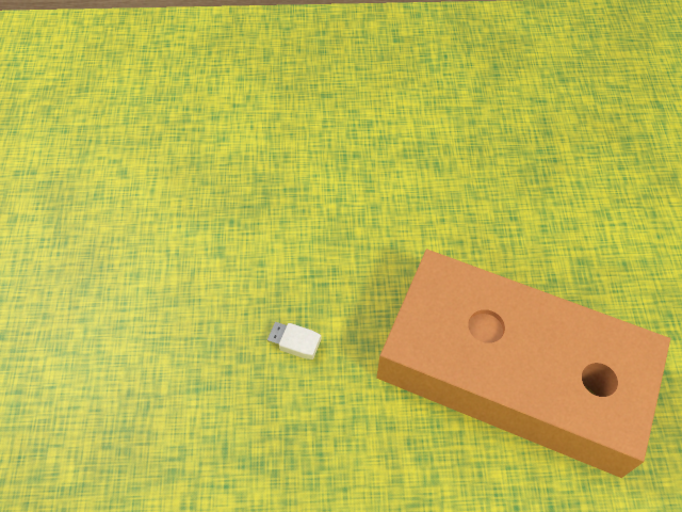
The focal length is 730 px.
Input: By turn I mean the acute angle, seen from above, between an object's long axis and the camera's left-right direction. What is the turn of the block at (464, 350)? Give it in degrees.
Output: 23
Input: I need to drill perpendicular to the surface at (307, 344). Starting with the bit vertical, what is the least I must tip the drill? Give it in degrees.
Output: 2
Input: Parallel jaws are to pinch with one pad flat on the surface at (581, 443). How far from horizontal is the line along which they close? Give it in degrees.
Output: 1
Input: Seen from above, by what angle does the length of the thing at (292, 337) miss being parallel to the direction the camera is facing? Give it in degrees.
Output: 72
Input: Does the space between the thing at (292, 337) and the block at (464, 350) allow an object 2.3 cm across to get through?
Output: Yes.
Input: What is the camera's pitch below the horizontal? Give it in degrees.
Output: 59
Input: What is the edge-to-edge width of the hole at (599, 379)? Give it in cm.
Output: 2.1
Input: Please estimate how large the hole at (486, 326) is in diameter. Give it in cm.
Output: 2.3
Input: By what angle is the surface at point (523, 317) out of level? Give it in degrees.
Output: 0
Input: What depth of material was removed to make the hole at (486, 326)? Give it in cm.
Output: 0.6
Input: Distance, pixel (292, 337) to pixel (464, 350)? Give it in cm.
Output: 11.1
